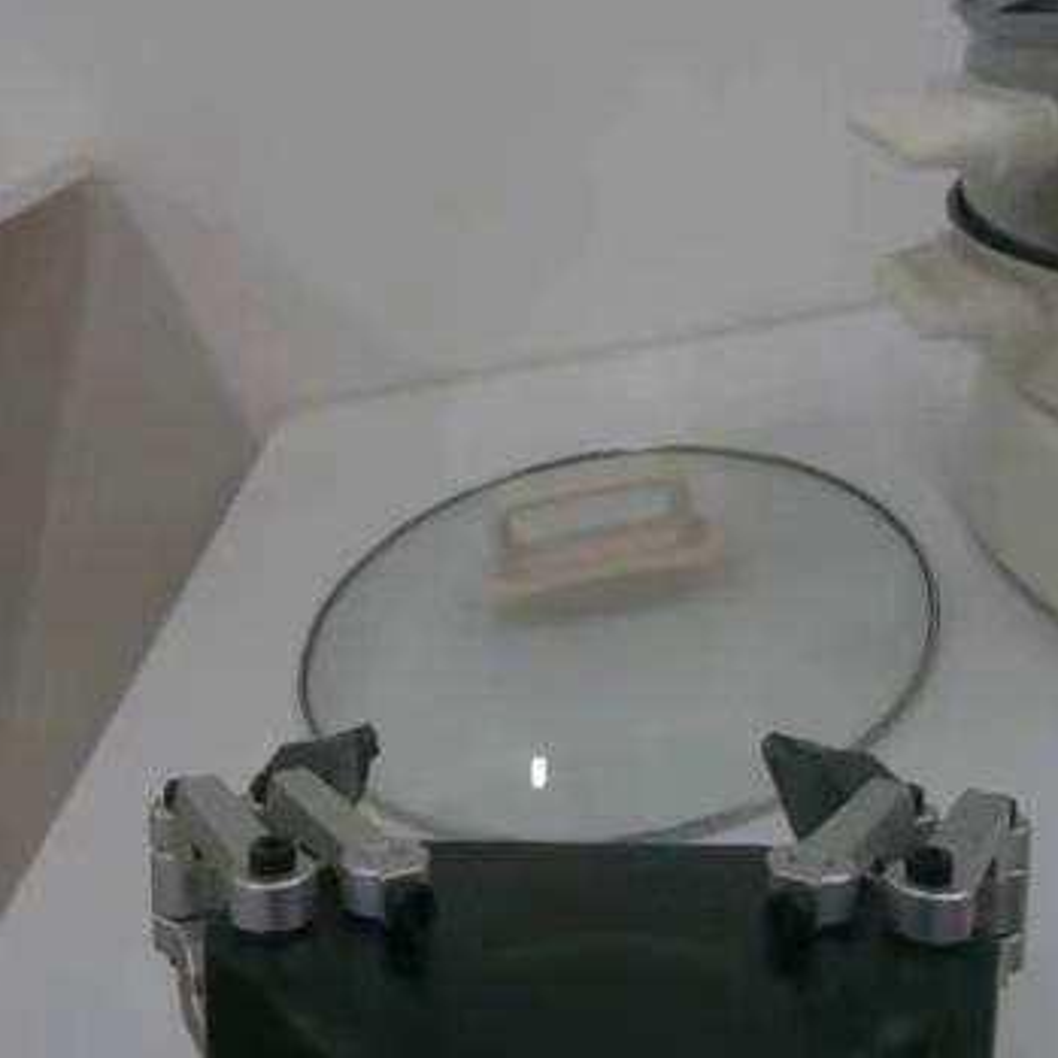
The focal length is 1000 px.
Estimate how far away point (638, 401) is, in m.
0.641
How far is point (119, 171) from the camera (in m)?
0.663
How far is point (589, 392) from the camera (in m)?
0.665
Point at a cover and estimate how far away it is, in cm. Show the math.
Pixel: (622, 626)
Endpoints: (307, 642), (935, 642)
Apparent size = 935 - 307 = 628 px
Physical size: about 27.3 cm
Distance = focal length * physical size / apparent size = 1000 * 27.3 / 628 = 43.5 cm
